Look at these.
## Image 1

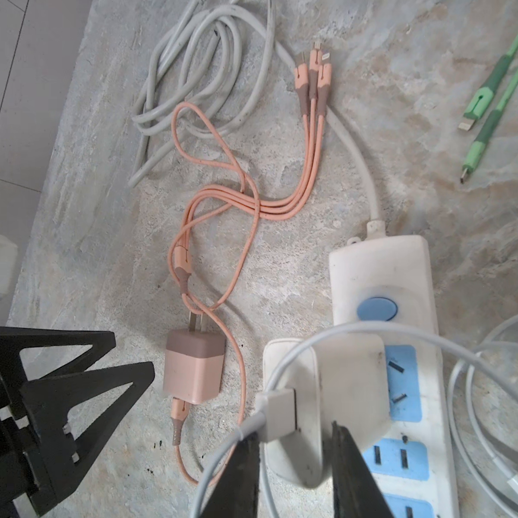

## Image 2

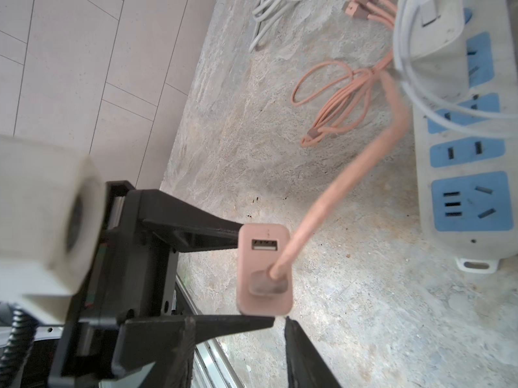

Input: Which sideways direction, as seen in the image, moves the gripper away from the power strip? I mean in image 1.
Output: left
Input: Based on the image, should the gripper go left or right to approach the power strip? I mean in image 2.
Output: right
